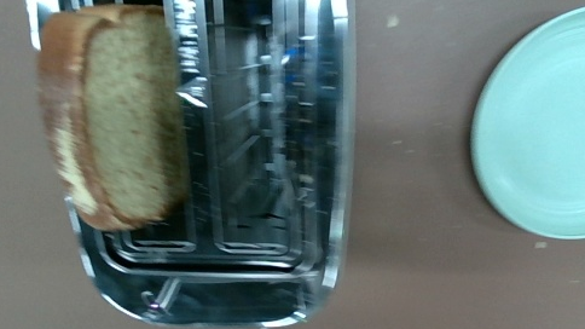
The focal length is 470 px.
1. Along its longest axis, how long is the slice? A rough figure will do. Spell it out.
Ten centimetres.
2. Looking at this photo, what's the depth of the slice? A rough figure will do. Spell it out.
Twenty centimetres.
